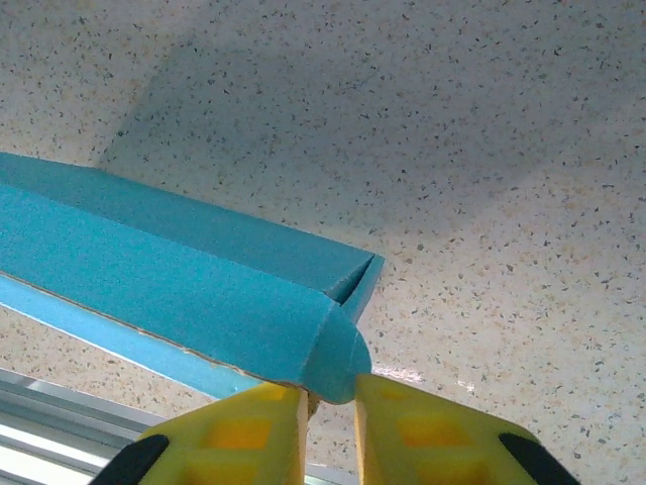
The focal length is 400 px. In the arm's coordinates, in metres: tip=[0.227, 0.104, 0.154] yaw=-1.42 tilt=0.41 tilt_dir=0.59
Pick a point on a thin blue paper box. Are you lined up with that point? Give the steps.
Thin blue paper box: at (185, 287)
Where the gripper would land: (331, 390)
Error right in the picture ≈ -0.039 m
Error up in the picture ≈ 0.024 m
Picture right, in the arm's axes = (cos(yaw), sin(yaw)) = (cos(-1.42), sin(-1.42)) = (0.150, -0.989)
Picture up, in the arm's axes = (-sin(yaw), cos(yaw)) = (0.989, 0.150)
Move = error right · picture right + error up · picture up = -0.039 · (0.150, -0.989) + 0.024 · (0.989, 0.150) = (0.018, 0.042) m
New position = tip + move = (0.227, 0.104) + (0.018, 0.042) = (0.245, 0.146) m
Length of the move = √(0.018² + 0.042²) = 0.046 m
Lined up (within 0.02 m)? 0.046 ≥ 0.02, so no
